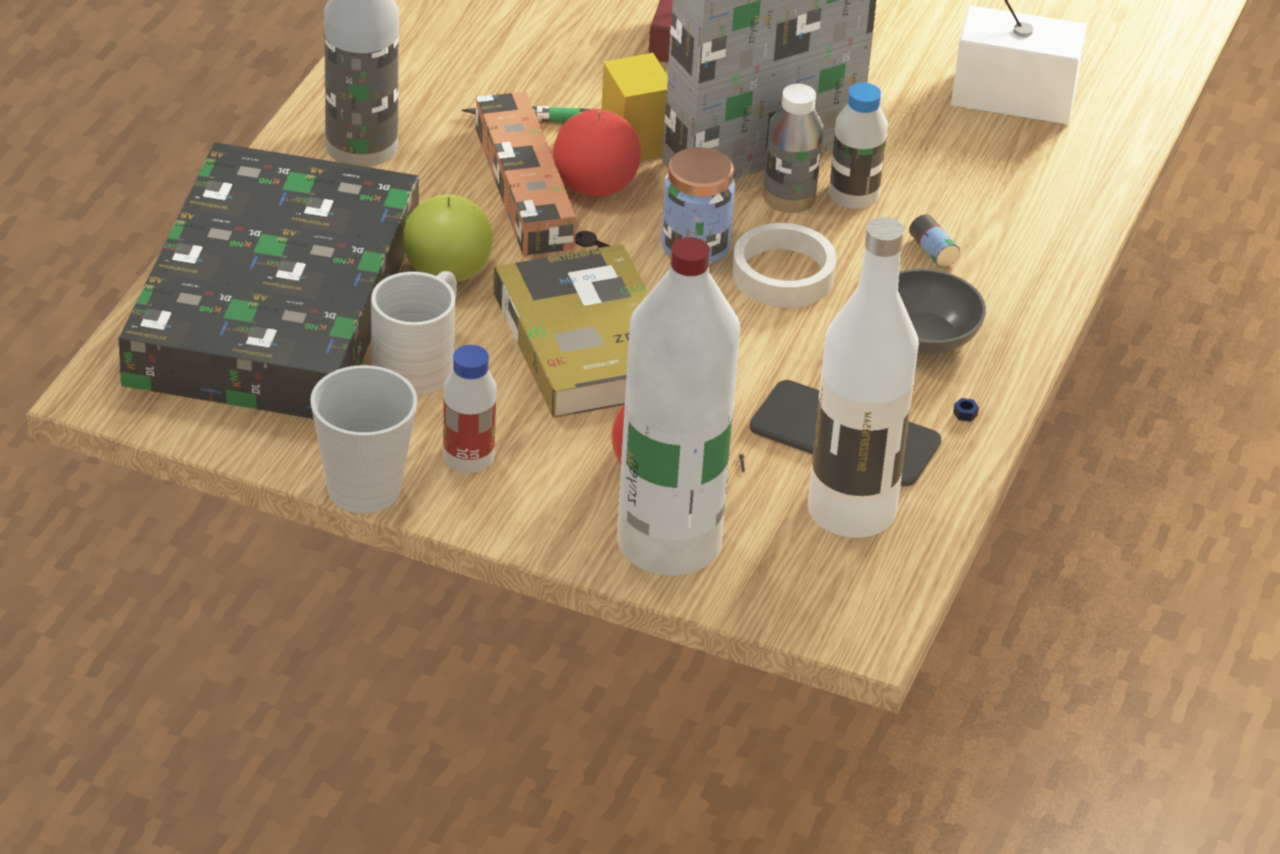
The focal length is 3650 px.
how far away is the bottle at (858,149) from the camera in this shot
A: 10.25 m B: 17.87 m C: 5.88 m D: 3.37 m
D: 3.37 m

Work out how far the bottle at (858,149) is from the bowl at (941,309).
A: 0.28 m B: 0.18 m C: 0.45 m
B: 0.18 m

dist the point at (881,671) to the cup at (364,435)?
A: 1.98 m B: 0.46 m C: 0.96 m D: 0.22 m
B: 0.46 m

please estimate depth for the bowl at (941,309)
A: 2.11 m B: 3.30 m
B: 3.30 m

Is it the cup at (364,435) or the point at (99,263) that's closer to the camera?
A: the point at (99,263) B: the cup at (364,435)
B: the cup at (364,435)

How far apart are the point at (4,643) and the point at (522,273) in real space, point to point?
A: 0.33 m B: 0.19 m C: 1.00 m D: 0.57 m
C: 1.00 m

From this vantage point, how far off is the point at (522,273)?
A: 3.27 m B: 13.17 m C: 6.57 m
A: 3.27 m

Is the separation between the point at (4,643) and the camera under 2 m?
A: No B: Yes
A: No

